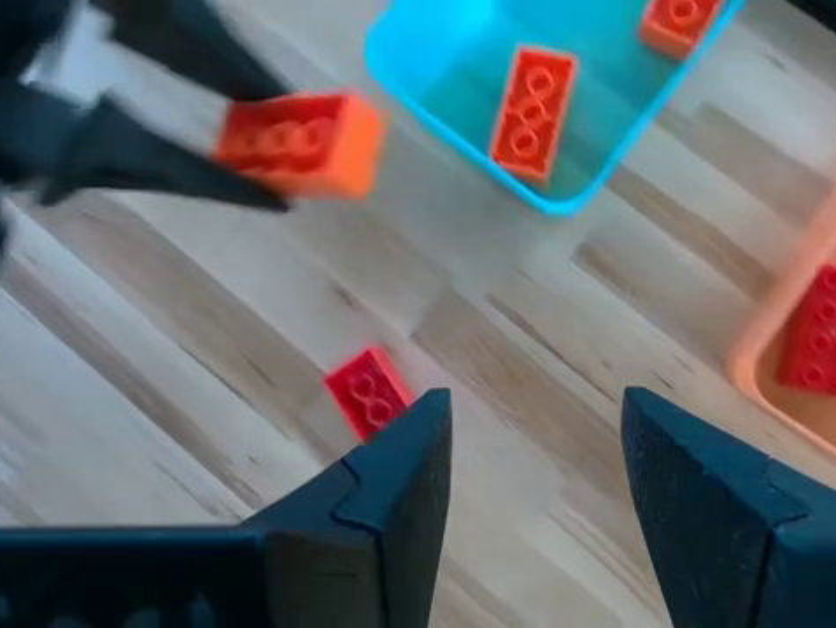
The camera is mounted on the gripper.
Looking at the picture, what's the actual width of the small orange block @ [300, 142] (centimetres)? 3.5
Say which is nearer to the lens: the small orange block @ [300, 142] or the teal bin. small orange block
